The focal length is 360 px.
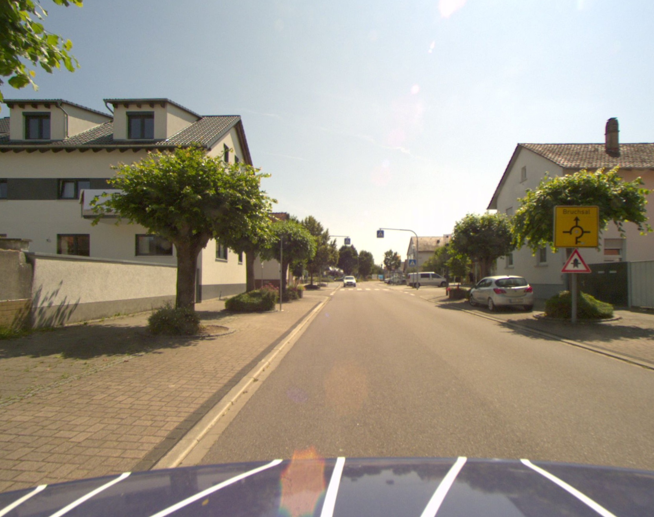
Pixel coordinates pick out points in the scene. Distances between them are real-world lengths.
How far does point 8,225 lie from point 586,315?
2568cm

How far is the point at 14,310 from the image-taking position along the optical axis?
26.7 ft

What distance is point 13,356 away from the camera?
669 cm

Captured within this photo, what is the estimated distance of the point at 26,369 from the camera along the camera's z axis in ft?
19.7

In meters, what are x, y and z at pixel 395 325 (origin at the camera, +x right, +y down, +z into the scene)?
(2.15, 2.09, 10.93)

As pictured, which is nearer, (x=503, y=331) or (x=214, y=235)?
(x=214, y=235)

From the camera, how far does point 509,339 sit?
8770 mm

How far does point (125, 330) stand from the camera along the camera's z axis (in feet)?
32.4

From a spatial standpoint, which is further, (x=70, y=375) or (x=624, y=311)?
(x=624, y=311)

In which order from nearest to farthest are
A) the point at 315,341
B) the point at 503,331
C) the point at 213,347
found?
the point at 213,347, the point at 315,341, the point at 503,331

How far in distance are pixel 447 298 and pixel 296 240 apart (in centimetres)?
1051

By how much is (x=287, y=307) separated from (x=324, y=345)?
944cm

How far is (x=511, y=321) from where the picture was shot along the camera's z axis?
11.9m

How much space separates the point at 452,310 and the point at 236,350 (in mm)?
11400

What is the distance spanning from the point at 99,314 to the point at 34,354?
410 centimetres

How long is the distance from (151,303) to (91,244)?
299 inches

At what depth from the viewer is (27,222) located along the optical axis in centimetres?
1888

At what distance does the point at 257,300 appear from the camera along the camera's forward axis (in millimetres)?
14231

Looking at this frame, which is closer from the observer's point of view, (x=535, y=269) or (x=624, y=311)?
(x=624, y=311)

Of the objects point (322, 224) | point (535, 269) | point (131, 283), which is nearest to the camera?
point (131, 283)

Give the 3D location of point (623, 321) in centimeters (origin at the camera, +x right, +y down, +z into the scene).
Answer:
(919, 195, 1056)

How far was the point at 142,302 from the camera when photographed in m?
13.0

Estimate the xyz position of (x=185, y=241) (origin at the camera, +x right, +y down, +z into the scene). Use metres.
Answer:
(-3.56, -0.40, 9.29)
